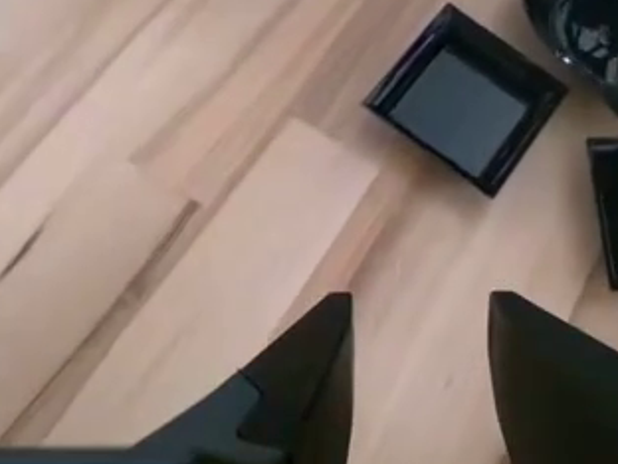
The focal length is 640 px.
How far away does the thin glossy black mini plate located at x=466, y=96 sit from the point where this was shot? Approximately 26.3 cm.
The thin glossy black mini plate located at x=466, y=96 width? Approximately 6.1 cm.
